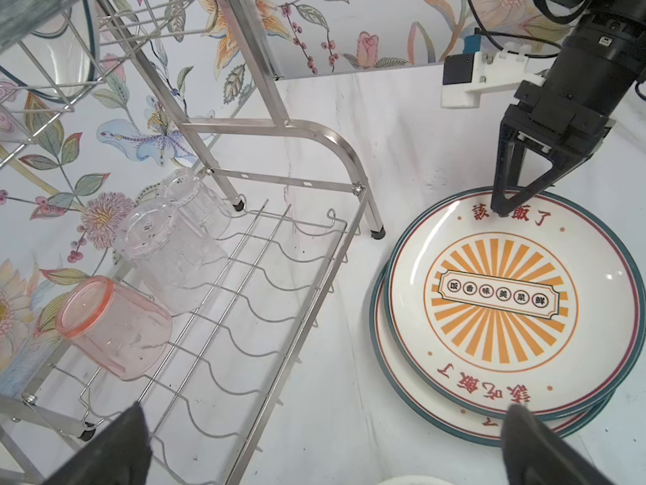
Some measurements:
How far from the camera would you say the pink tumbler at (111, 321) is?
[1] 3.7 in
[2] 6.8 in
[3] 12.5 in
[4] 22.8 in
[3] 12.5 in

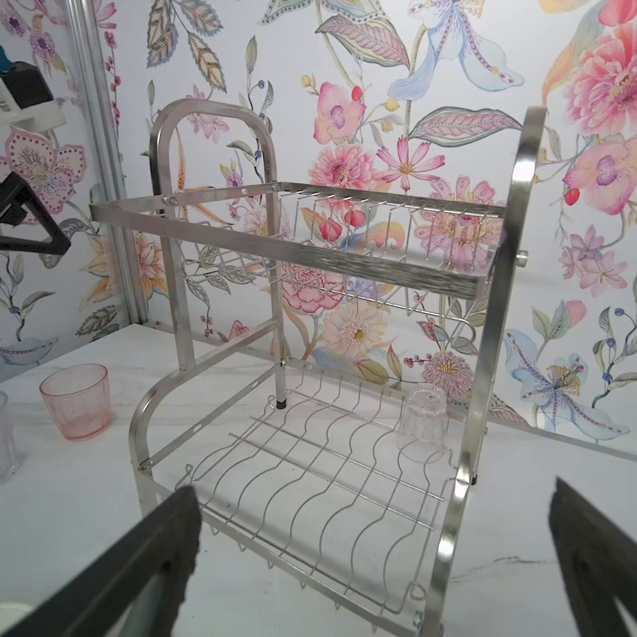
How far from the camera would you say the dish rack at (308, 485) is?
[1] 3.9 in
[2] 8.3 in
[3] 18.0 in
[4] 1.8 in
[3] 18.0 in

